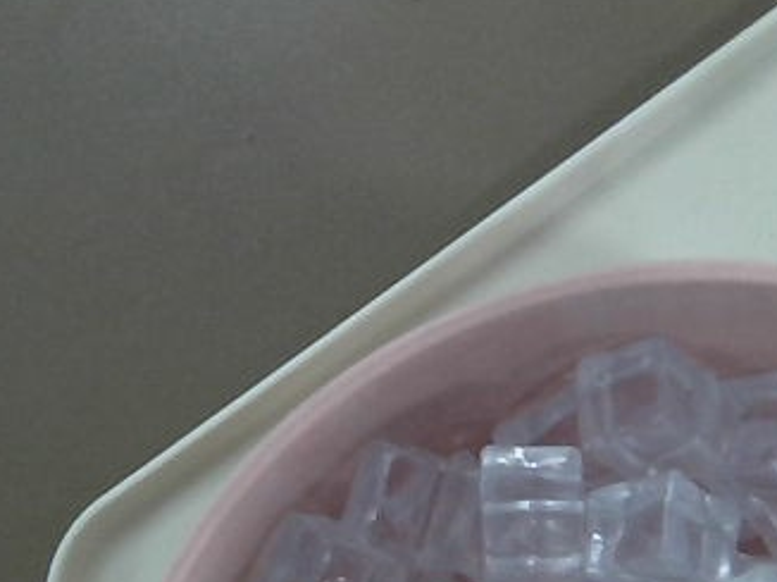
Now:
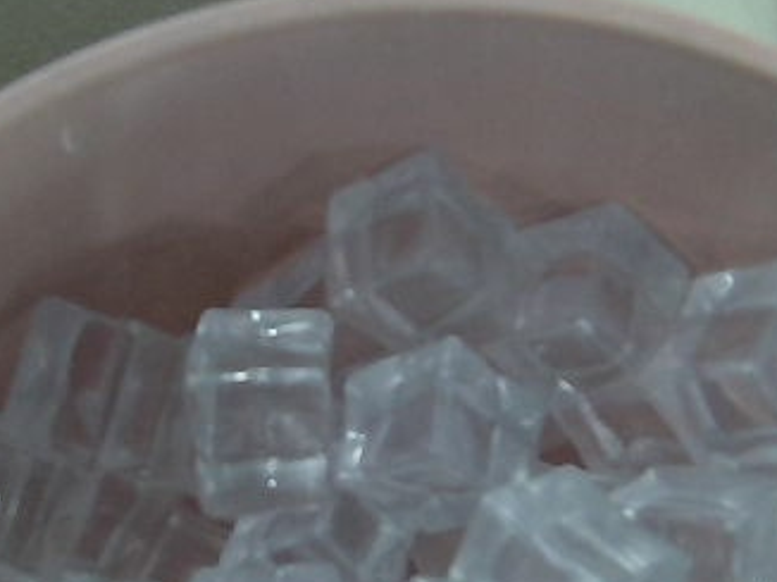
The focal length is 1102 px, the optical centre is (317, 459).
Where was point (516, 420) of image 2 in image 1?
[719, 525]
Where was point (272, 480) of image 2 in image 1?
[534, 571]
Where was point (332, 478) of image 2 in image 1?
[582, 572]
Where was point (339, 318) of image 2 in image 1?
[586, 453]
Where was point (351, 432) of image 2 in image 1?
[594, 535]
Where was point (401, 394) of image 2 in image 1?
[631, 505]
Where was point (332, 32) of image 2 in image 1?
[605, 287]
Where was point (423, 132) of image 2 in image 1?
[655, 327]
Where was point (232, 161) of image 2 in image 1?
[516, 350]
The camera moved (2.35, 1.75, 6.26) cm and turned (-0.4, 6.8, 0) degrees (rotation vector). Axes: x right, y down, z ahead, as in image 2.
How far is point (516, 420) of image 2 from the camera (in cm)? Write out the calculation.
Match in image 1: (719, 525)
Lens distortion: small
Corrected for the turn = (719, 525) rotated by (0.4, -6.8, 0) degrees = (576, 515)
Disparity in y = 515 - 420 = 95 px
Pixels from centre = 515 - 459 = 56 px
Depth = (focal length × move down - pixels from centre × move ahead) / disparity = (1102 × 1.75 - 56 × 6.26) / 95 = (1928.5 - 350.56) / 95 = 1577.94 / 95 = 16.6 cm
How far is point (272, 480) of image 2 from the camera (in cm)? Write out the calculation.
Match in image 1: (534, 571)
Lens distortion: small
Corrected for the turn = (534, 571) rotated by (0.4, -6.8, 0) degrees = (401, 561)
Disparity in x = 401 - 272 = 129 px
Pixels from centre = 401 - 317 = 84 px
Depth = (focal length × move right - pixels from centre × move ahead) / disparity = (1102 × 2.35 - 84 × 6.26) / 129 = (2589.7 - 525.84) / 129 = 2063.86 / 129 = 16.0 cm
